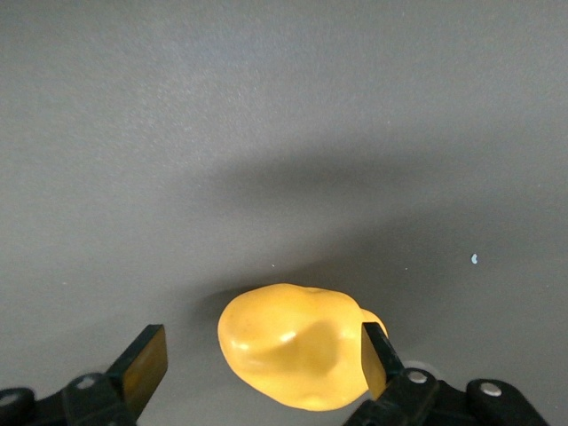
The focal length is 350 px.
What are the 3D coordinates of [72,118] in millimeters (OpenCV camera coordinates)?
(-117, -54, 187)

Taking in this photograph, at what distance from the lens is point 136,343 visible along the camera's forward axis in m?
0.131

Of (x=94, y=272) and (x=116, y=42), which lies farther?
(x=94, y=272)

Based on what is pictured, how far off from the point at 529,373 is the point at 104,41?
1.100 ft

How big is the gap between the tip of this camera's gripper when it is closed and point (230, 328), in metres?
0.021

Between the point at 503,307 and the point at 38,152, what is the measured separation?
29.8cm

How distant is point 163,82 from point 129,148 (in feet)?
0.136

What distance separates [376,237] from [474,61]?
11.2 cm

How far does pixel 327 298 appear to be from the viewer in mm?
183

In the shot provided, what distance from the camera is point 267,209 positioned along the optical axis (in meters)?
0.202

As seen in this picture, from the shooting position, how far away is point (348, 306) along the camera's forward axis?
0.180 m

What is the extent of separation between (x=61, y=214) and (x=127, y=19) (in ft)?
0.373

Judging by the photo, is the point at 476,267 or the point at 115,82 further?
the point at 476,267

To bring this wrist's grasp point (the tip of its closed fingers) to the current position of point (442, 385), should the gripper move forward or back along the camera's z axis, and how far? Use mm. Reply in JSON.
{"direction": "back", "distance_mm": 57}

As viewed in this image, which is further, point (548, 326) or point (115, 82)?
point (548, 326)

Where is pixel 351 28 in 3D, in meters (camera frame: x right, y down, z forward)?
(0.035, -0.101, 0.184)

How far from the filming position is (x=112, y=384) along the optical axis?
0.360 feet

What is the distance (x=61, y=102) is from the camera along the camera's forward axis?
7.27 inches

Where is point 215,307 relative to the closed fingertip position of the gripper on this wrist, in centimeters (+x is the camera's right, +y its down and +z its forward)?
(-3.4, -0.6, 5.0)

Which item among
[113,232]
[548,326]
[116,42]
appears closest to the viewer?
[116,42]

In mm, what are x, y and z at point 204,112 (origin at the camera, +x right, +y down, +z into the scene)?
(-45, -58, 189)

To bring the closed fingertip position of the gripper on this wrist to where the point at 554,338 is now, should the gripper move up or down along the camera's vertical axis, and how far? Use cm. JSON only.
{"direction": "down", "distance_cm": 2.0}

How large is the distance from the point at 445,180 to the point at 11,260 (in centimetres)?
26.1

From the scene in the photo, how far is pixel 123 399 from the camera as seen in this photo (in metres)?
0.112

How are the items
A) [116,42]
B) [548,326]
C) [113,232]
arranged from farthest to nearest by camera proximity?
[548,326]
[113,232]
[116,42]

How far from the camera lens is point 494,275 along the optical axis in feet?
0.715

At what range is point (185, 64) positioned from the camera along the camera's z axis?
184 mm
